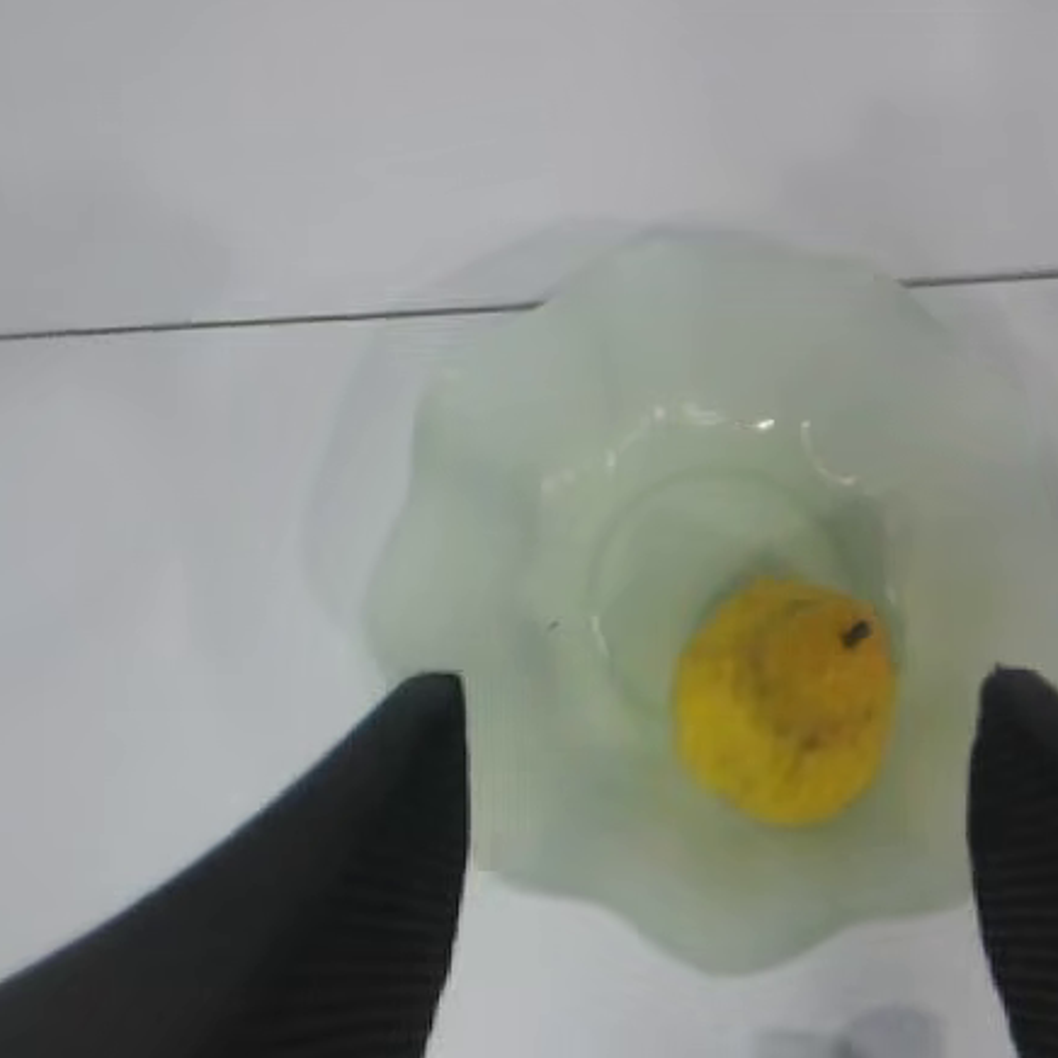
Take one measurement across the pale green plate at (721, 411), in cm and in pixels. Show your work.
Physical size ≈ 21.9 cm
Opposite edges: (579, 897), (887, 281)
Size in the image = sqrt((887 - 579)^2 + (897 - 281)^2) = 689 px
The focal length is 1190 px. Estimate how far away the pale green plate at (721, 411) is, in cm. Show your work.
Depth = focal length * physical size / size in the image = 1190 * 21.9 / 689 = 37.8 cm
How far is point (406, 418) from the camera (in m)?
0.409
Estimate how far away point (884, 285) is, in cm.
38.5
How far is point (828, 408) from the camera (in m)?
0.410
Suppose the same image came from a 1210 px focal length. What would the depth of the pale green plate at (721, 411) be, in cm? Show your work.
Depth = focal length * physical size / size in the image = 1210 * 21.9 / 689 = 38.5 cm
